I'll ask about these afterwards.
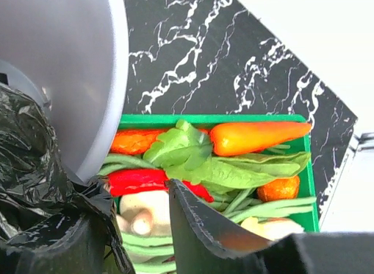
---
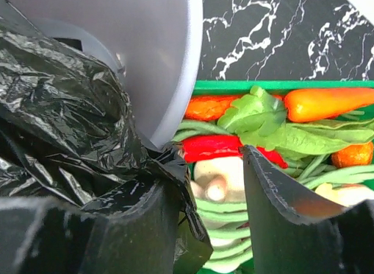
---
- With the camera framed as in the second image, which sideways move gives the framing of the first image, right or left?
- Right.
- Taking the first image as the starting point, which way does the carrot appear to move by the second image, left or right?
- Right.
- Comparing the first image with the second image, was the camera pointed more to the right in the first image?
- Yes.
